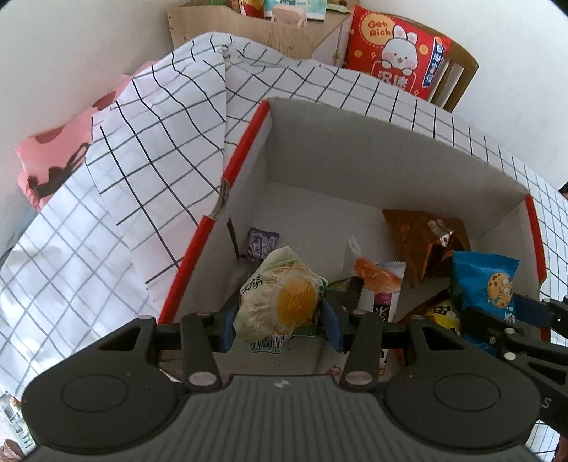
Check whether the spot at pixel (x=217, y=323) lies at a greater depth than the spot at pixel (x=331, y=141). -> No
Need depth of the spot at pixel (x=321, y=198) from the camera. -> About 27.6 cm
Can you measure the spot at pixel (x=102, y=298) to the spot at pixel (x=409, y=352)? -> About 26.2 cm
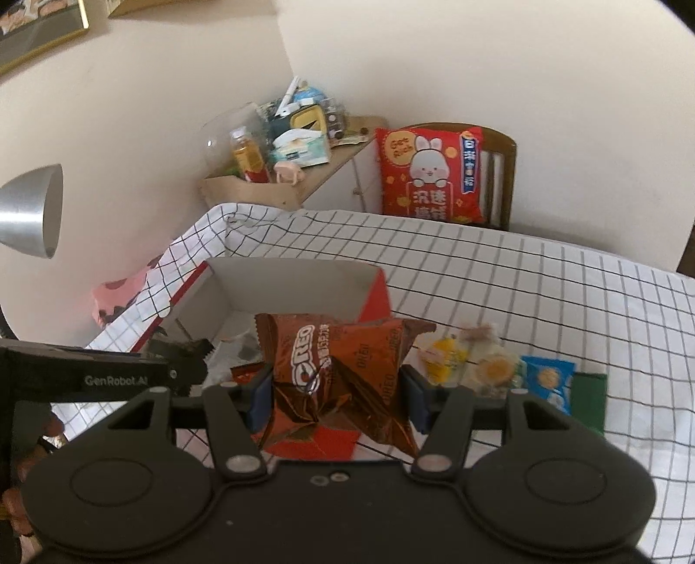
Check whether the spot at pixel (x=347, y=305) lies at a greater depth than the spot at pixel (x=495, y=515). -> Yes
Need depth of the spot at pixel (x=431, y=130) from the camera. -> About 91.4 cm
Can you measure the spot at pixel (x=540, y=118) to the spot at pixel (x=394, y=187)? -> About 56.4 cm
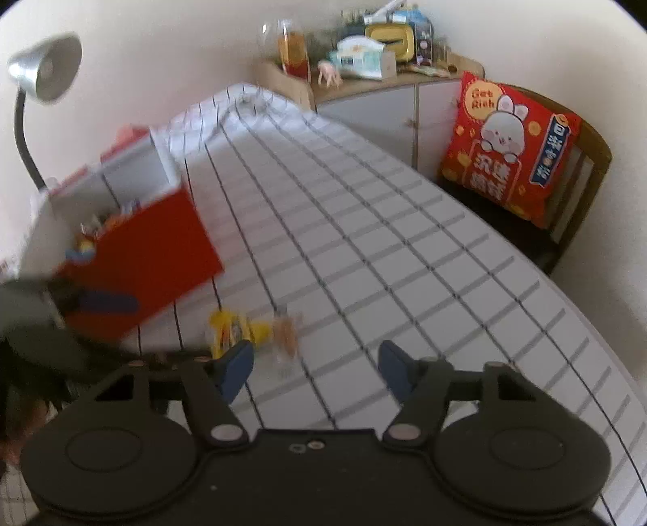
Check whether the spot at pixel (x=472, y=241) lies at a greater depth than the spot at pixel (x=126, y=378). -> Yes
Need depth of the spot at pixel (x=358, y=179) from the camera. -> About 37.1 cm
Can you measure the spot at pixel (x=398, y=330) to the spot at pixel (x=126, y=378)? -> About 20.0 cm
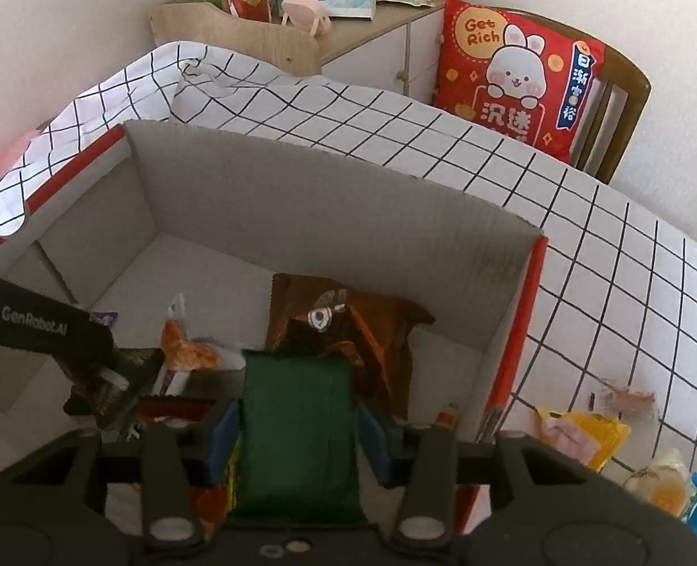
Check whether the spot at pixel (x=217, y=73) lies at a greater depth than the spot at pixel (x=81, y=215). -> Yes
Need depth of the spot at pixel (x=189, y=90) from the camera. -> About 43.5 cm
Can you measure the spot at pixel (x=597, y=114) to the spot at pixel (x=90, y=236)? -> About 95.9 cm
